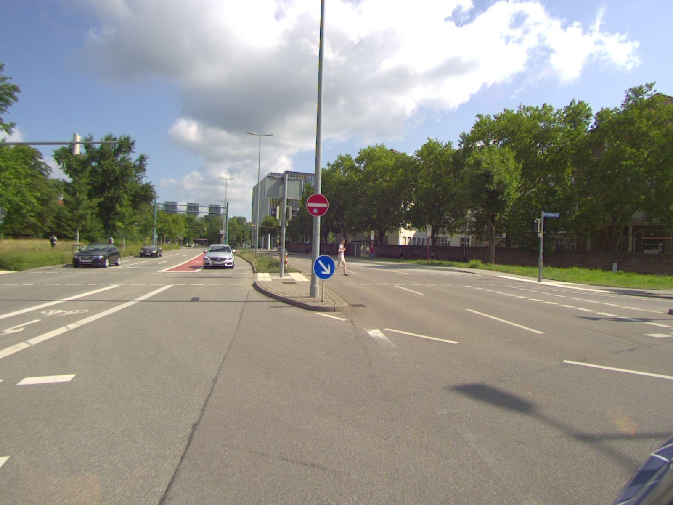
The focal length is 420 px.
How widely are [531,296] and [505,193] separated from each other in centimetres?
2261

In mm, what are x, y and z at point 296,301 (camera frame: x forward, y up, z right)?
(10558, -1181, -1008)

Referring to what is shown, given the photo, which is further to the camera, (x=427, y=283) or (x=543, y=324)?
(x=427, y=283)

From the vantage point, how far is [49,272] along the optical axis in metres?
19.6

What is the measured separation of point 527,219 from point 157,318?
48.9 meters

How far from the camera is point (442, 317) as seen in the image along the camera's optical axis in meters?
8.81

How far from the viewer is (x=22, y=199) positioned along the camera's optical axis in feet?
98.1

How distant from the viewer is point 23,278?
16.4 metres

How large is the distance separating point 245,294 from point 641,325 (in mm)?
9583

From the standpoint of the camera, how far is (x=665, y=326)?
8.21 m

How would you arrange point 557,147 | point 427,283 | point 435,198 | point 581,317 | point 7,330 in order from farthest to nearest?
point 435,198, point 557,147, point 427,283, point 581,317, point 7,330

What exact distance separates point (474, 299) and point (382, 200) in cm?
4762

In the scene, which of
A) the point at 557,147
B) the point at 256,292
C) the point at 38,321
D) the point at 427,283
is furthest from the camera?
the point at 557,147

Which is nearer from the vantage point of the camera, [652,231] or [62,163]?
[652,231]

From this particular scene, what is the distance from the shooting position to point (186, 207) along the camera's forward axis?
211 feet

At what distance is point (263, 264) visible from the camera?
2473 cm

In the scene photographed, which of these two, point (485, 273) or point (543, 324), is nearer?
point (543, 324)

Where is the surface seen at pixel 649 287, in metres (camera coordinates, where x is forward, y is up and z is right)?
(20.31, -1.62, 14.97)

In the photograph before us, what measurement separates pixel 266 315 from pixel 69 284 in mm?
9955

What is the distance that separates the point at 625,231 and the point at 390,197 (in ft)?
91.4

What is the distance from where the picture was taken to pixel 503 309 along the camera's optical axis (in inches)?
400

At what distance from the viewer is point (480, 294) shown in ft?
44.5

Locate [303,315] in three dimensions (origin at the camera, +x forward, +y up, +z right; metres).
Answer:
(8.81, -1.28, -0.69)
